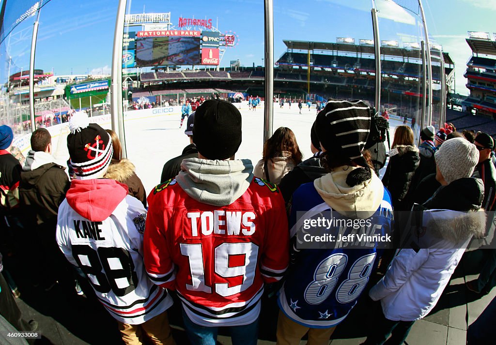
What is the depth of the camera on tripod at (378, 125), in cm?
174.5
